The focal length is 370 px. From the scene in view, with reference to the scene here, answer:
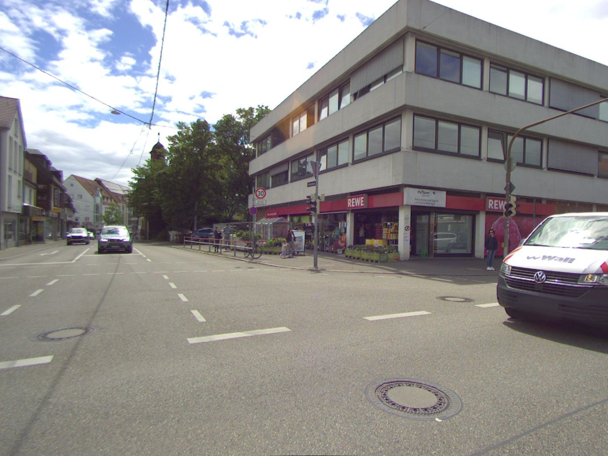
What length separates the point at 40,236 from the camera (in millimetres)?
40458

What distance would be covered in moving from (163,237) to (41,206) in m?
14.9

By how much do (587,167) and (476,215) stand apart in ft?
34.4

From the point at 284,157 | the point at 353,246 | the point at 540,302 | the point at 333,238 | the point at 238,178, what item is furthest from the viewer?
the point at 238,178

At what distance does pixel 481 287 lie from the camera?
9.97 meters

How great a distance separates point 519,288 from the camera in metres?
6.31

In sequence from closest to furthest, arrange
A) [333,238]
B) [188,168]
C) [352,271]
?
1. [352,271]
2. [333,238]
3. [188,168]

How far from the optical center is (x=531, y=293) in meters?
6.00

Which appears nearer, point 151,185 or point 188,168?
point 188,168

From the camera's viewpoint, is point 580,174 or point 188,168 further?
point 188,168

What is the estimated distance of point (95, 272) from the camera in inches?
475

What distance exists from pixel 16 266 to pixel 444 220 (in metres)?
20.8

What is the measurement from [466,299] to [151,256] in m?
15.4

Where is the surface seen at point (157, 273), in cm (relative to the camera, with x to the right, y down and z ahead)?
(-469, 139, 1212)

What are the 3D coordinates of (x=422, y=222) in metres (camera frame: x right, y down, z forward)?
(6.41, -0.26, 20.01)

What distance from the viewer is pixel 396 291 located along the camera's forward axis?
9.32 metres

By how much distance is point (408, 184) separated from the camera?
18.6 meters

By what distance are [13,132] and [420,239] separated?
30.4 metres

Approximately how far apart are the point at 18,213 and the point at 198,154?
59.6 feet

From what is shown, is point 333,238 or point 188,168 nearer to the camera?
point 333,238

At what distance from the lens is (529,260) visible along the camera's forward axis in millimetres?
6242

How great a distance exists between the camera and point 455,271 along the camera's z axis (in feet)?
46.1

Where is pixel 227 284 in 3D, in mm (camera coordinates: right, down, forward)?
(-2029, 1438, 9989)
